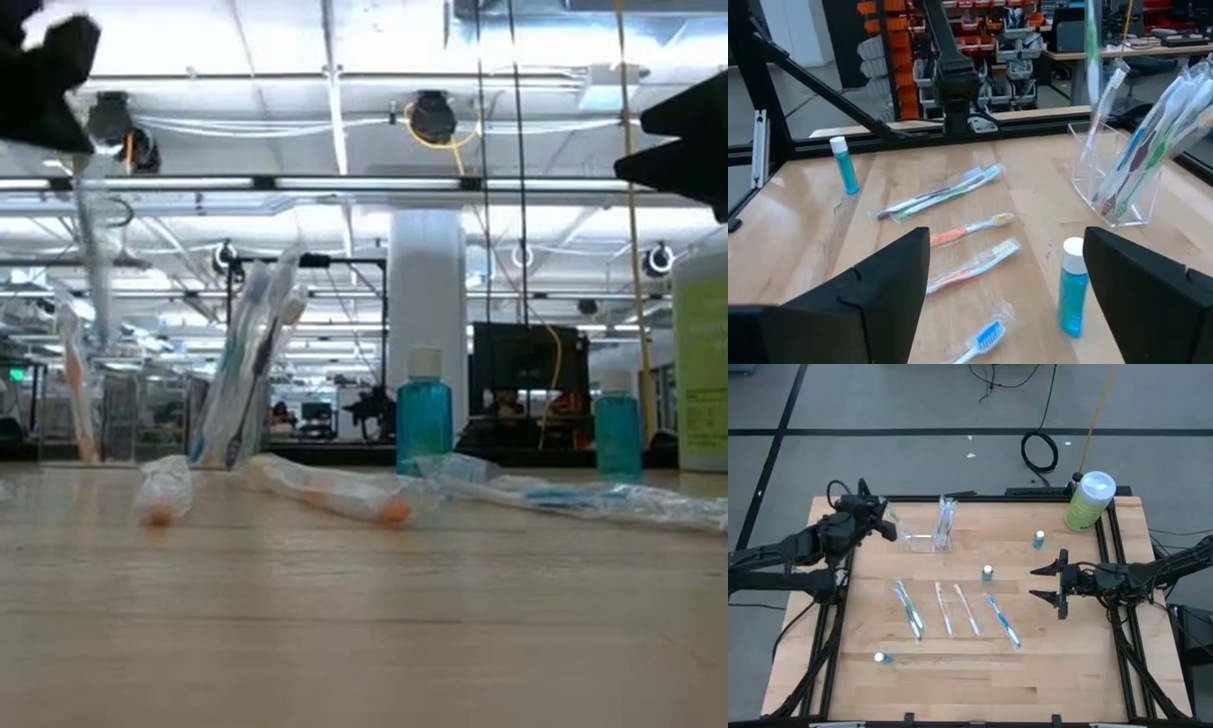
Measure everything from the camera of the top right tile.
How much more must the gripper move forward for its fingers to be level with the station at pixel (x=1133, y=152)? Approximately 27.8 centimetres.
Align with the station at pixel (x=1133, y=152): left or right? Easy: right.
